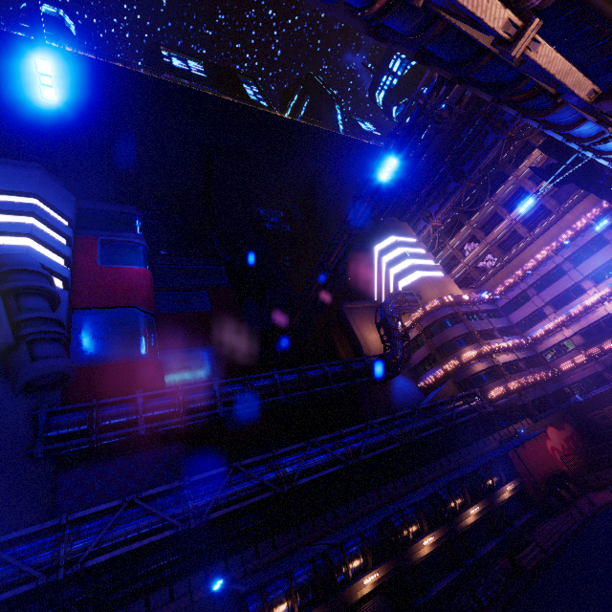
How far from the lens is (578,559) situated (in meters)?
17.0

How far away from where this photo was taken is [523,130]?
44.8 m

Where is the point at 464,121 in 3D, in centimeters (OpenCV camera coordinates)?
(2504, -2912, 4841)

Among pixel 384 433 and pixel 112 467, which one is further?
pixel 384 433

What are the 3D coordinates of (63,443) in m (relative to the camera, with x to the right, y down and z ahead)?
(-13.79, 7.81, 17.41)

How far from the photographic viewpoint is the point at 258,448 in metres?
30.3

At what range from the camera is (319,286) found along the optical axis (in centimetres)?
2997

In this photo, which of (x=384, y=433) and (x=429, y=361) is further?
(x=429, y=361)

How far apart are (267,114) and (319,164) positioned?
16.2 meters

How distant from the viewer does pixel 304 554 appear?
13977 millimetres

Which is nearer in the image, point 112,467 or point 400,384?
point 112,467

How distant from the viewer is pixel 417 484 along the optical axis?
22.1 meters

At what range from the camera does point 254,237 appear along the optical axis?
5500cm

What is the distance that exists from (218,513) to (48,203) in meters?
29.4

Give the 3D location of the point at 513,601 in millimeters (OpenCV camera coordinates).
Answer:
(10763, 15267, 15836)

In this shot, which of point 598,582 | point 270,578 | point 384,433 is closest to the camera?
point 270,578

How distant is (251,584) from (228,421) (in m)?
20.1

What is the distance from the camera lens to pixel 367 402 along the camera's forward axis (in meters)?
35.8

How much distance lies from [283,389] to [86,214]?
89.6 feet

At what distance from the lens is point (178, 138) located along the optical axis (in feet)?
192

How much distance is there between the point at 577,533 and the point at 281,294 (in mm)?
37815

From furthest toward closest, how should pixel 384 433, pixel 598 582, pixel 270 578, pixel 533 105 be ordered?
pixel 384 433 → pixel 598 582 → pixel 270 578 → pixel 533 105

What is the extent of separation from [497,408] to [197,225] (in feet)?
193
